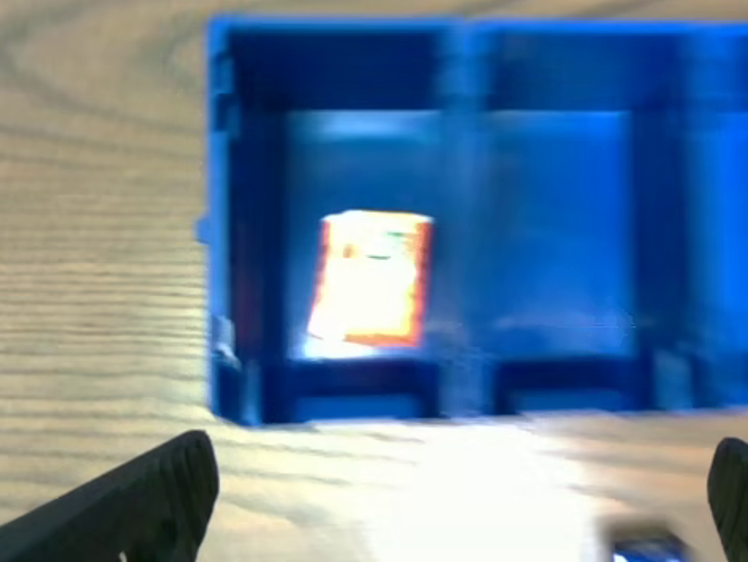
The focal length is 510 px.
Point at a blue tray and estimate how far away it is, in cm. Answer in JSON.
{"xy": [638, 163], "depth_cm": 27.1}
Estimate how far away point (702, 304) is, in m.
0.21
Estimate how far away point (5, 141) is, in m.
0.27
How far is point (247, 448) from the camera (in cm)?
26.7
